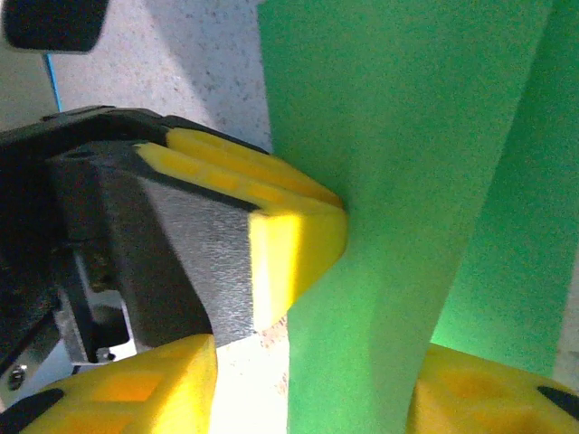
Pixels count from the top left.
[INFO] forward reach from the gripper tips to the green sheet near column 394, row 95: 1.3 inches.
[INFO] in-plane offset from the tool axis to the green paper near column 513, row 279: 2.0 inches right, then 0.9 inches up.
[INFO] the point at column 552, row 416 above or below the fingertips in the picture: Below.
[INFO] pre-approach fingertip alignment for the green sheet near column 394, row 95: 1.0 inches right, then 2.4 inches up.
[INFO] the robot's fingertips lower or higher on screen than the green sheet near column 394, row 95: Lower.
